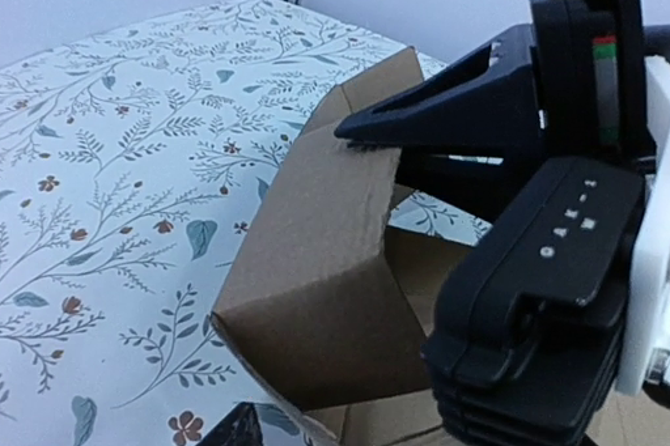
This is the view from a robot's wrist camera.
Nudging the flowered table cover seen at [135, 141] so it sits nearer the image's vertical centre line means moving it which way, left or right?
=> right
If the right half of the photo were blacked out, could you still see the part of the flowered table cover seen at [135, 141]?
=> yes
